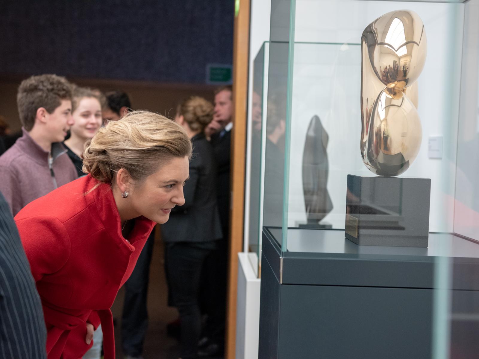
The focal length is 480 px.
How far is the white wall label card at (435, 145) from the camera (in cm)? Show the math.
Edge pixels: (435, 135), (435, 159)
Physical size ≈ 5.6 cm
Apparent size = 159 - 135 = 24 px
Distance from the camera = focal length * physical size / apparent size = 480 * 5.6 / 24 = 112.0 cm
